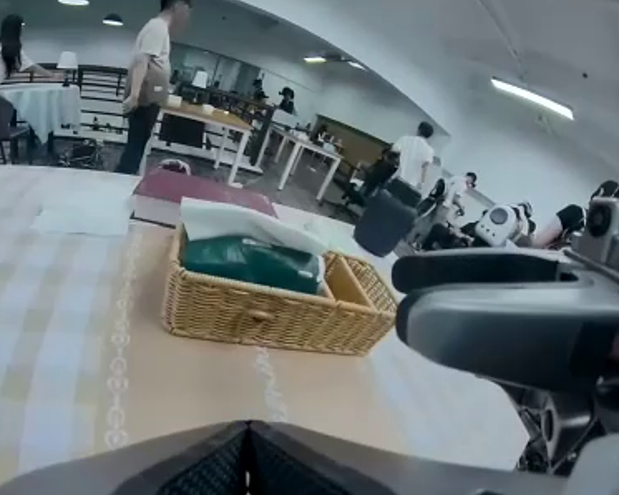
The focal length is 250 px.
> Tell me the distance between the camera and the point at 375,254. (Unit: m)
0.765 meters
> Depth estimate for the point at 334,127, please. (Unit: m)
4.984 meters
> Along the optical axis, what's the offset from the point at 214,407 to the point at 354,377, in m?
0.122 meters
